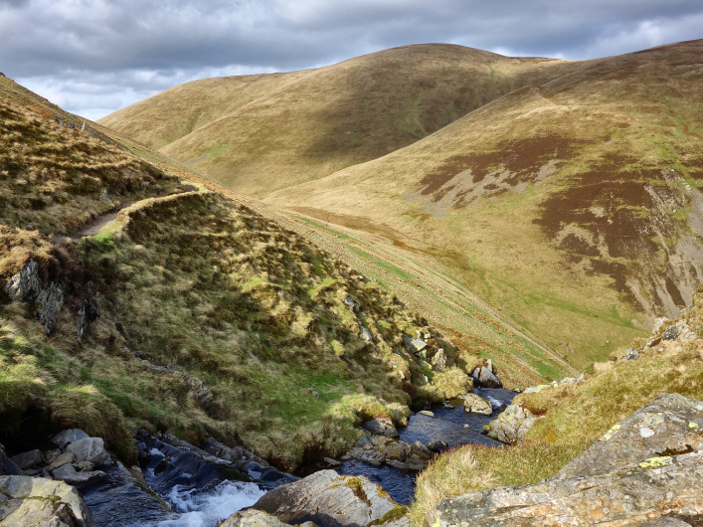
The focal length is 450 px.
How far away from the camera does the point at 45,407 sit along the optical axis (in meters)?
16.2

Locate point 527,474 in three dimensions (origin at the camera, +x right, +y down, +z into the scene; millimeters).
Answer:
(4682, 5708, 12472)

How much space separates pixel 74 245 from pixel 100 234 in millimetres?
3189

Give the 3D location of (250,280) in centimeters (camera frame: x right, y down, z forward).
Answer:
(-923, 160, 3991)

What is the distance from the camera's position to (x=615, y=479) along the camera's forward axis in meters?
9.05

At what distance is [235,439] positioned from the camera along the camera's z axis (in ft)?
80.0

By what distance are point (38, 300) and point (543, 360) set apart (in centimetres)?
6188

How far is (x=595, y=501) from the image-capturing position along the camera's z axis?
8709mm

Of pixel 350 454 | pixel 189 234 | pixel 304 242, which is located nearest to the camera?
pixel 350 454

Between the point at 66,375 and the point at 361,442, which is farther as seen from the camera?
the point at 361,442

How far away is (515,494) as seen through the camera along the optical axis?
911 centimetres

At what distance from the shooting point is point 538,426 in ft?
63.1

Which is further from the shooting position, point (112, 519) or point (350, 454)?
point (350, 454)

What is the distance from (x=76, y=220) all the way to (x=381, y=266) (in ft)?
149

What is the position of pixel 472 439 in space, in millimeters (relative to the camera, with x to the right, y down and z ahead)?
(8652, 12836, 33280)

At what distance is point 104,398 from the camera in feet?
61.3

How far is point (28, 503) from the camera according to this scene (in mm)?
10098

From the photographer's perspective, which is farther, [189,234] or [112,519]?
[189,234]

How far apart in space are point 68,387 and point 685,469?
20467 mm

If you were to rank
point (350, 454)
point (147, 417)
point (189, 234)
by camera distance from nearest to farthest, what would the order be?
point (147, 417) < point (350, 454) < point (189, 234)

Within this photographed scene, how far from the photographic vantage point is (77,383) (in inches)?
756

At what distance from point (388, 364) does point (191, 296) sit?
1921 centimetres

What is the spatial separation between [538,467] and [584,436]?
5451mm
